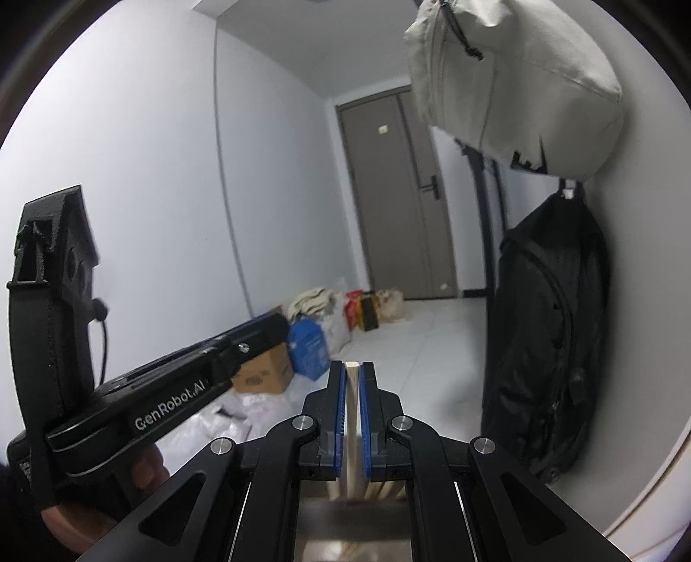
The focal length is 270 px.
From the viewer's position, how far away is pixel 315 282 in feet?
6.23

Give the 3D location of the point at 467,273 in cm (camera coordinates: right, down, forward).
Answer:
(100.5, -24.2, 215.2)

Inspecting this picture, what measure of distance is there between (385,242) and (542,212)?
218.2 centimetres

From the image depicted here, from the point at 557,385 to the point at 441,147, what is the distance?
2238mm

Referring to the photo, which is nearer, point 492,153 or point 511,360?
point 492,153

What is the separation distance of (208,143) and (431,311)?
1.92 metres

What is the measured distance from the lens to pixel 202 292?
1062 millimetres

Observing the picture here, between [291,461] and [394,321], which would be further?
[394,321]

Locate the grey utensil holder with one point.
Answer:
(350,523)

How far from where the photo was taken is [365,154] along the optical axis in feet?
7.17

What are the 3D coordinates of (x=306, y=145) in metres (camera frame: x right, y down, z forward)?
(-0.359, -1.240, 1.829)

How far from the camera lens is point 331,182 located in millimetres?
2159

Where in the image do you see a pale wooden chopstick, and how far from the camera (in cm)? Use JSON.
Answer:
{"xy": [353, 415], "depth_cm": 12.1}

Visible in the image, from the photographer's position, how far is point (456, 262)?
7.098ft

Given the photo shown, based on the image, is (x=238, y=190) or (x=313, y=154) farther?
(x=313, y=154)

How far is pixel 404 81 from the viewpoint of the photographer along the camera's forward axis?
175.0 centimetres

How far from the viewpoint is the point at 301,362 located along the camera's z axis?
1.26m

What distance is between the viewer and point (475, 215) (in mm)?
1949

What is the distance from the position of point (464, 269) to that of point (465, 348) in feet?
3.28
